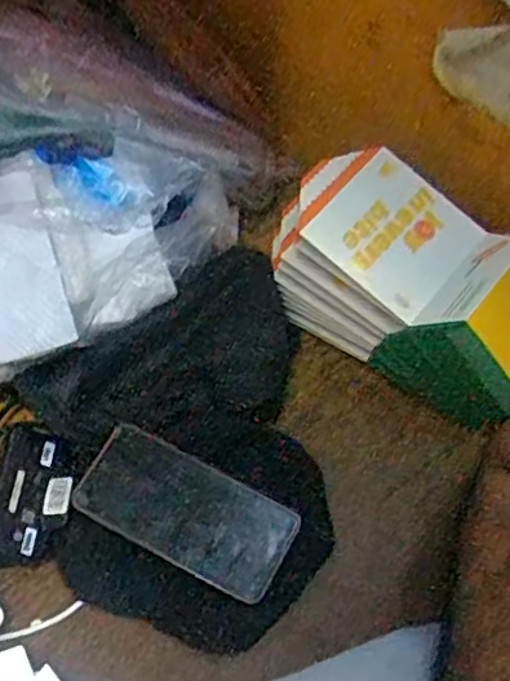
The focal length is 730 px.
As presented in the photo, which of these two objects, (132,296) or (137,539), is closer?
(137,539)

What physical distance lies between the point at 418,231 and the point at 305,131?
0.237 m

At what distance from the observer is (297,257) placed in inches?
22.90

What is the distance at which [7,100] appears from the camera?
59.4 centimetres

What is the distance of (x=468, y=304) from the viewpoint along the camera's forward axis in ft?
1.732

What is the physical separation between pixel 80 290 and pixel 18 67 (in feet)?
0.626

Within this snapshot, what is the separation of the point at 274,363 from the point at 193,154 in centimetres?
20.4

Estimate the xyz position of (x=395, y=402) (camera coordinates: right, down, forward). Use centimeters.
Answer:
(11.6, 5.1, 59.3)

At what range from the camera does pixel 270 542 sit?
528mm

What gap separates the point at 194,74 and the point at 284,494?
0.415 metres

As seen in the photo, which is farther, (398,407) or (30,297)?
(398,407)

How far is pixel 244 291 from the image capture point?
628mm

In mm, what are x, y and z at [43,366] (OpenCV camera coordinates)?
(-163, 20, 562)

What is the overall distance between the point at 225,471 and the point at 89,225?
207mm

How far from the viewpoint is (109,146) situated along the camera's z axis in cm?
61.2

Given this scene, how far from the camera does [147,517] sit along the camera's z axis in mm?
528

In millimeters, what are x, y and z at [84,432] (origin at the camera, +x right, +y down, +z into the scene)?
(-133, 72, 567)

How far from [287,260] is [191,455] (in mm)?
175

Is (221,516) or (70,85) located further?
(70,85)

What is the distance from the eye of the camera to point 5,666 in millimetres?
499

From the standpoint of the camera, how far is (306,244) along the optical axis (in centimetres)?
56.3
